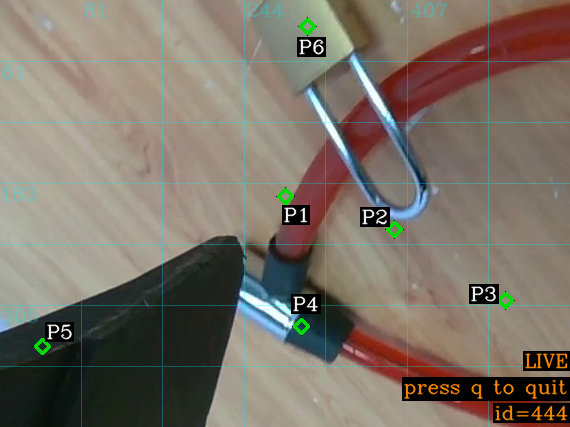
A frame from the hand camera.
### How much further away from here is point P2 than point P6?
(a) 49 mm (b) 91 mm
a

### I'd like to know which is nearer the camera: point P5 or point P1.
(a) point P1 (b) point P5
b

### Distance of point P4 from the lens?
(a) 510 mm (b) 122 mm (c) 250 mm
c

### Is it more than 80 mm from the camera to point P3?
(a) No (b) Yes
b

